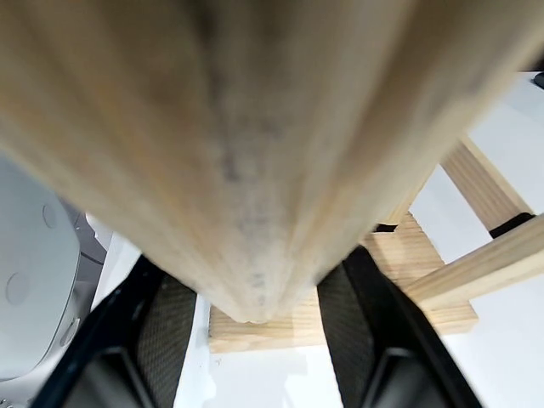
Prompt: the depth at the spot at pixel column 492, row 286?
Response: About 0.17 m.

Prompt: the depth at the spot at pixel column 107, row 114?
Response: About 0.04 m.

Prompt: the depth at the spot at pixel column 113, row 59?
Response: About 0.04 m.

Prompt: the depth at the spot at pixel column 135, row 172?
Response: About 0.05 m.

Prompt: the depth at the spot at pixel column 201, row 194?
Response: About 0.05 m.

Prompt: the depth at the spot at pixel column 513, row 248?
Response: About 0.14 m.

